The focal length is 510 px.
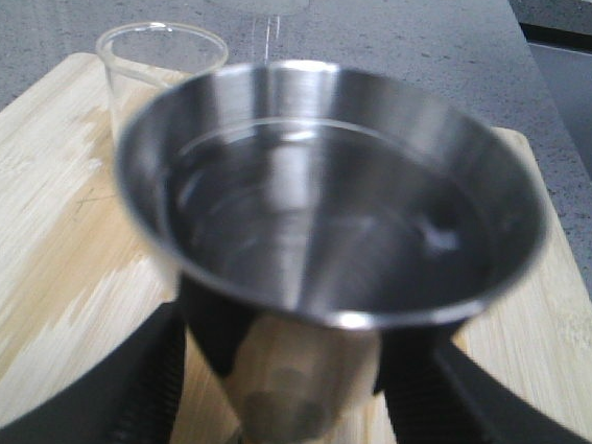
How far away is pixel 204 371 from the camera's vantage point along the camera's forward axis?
163mm

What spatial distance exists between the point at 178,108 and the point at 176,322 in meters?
0.049

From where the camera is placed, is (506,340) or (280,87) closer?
(280,87)

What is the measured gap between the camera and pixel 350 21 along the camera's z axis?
18.19 inches

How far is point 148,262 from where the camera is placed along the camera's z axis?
0.635 feet

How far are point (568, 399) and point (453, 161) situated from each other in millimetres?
138

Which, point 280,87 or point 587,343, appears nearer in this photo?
point 280,87

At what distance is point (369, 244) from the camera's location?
9.0 cm

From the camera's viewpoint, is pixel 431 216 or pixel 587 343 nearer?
pixel 431 216

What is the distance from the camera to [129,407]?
0.249 ft

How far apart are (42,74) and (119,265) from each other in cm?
19.4

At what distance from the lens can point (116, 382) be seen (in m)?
0.080

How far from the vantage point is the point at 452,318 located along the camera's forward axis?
46 millimetres

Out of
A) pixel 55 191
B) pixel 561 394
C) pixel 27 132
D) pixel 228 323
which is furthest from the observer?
pixel 27 132

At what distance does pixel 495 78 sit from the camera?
0.406 meters

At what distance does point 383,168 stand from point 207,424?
0.341 ft

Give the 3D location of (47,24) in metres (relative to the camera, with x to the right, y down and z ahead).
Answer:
(-0.184, -0.146, 0.375)

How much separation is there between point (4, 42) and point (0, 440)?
356 millimetres

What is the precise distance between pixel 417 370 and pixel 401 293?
0.017 m

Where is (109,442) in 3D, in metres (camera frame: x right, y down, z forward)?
(-0.024, 0.028, 0.067)

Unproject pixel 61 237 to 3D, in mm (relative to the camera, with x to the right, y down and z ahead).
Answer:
(-89, 6, 197)

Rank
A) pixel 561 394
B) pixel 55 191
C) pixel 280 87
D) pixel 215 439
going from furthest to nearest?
pixel 55 191, pixel 561 394, pixel 215 439, pixel 280 87

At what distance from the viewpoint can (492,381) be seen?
8.5 cm
